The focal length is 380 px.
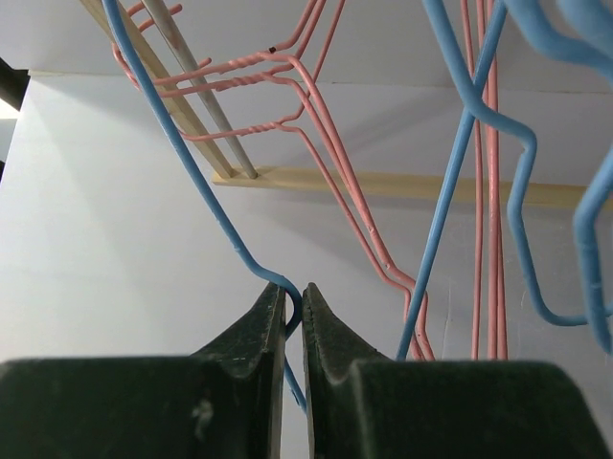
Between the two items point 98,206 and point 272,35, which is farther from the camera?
point 98,206

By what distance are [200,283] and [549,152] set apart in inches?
18.14

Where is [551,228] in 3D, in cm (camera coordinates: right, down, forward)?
(29.9, -0.5, 44.2)

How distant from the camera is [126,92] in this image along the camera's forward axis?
51.7 cm

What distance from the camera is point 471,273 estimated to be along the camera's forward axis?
1.442ft

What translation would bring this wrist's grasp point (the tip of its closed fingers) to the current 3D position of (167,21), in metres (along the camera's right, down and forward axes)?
(-0.069, -0.132, 0.050)

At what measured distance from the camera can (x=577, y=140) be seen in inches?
18.23

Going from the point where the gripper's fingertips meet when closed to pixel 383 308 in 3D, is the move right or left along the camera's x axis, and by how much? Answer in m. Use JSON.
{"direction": "right", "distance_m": 0.100}

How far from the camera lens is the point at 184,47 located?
21.8cm

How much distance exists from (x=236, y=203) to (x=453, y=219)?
0.268 meters

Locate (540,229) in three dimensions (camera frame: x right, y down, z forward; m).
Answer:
(0.287, -0.004, 0.443)

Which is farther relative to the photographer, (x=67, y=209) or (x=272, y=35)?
(x=67, y=209)

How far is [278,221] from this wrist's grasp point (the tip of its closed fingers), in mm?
320

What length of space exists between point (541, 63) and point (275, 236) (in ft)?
1.269

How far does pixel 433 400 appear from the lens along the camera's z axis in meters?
0.030

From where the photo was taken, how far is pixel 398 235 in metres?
0.455

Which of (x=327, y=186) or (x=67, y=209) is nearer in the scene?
(x=327, y=186)

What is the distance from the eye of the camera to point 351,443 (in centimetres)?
3.2

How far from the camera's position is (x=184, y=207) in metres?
0.478

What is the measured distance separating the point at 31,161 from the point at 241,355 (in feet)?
1.900

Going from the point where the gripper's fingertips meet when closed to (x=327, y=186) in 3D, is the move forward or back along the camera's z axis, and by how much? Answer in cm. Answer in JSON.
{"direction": "forward", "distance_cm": 25.6}

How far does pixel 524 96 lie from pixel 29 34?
2.053 ft

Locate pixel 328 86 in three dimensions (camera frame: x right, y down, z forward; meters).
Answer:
(0.038, -0.196, 0.503)

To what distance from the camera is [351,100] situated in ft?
1.629

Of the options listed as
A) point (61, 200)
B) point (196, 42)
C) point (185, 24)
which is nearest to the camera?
point (185, 24)

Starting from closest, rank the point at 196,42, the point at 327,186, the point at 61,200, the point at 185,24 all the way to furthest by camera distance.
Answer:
the point at 327,186 < the point at 185,24 < the point at 196,42 < the point at 61,200

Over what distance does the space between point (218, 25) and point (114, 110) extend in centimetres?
19.5
